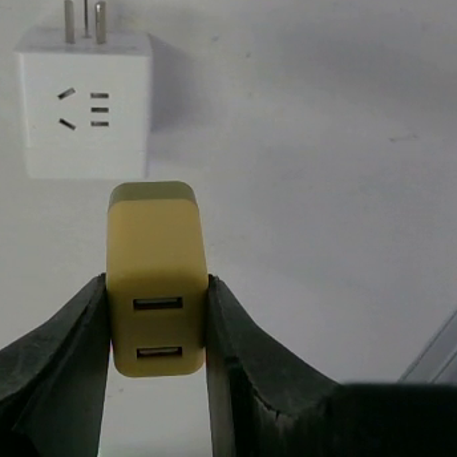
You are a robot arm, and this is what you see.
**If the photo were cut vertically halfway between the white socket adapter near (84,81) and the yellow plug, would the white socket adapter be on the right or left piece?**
left

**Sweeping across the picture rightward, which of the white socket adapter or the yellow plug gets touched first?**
the white socket adapter

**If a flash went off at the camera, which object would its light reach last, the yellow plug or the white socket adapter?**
the white socket adapter

